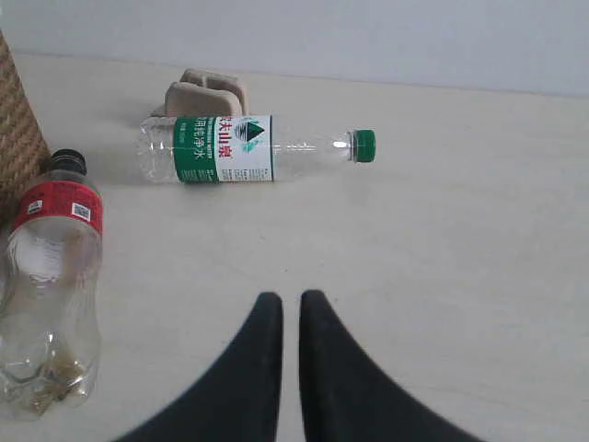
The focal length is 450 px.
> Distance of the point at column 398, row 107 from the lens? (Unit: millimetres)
About 587 mm
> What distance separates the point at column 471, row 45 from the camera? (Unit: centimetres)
About 58.8 cm
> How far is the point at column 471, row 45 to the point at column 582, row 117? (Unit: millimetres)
About 160 mm
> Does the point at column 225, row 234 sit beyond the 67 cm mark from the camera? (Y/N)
N
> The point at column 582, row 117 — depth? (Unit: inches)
About 22.1 in
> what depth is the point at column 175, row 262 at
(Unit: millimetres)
About 372 mm
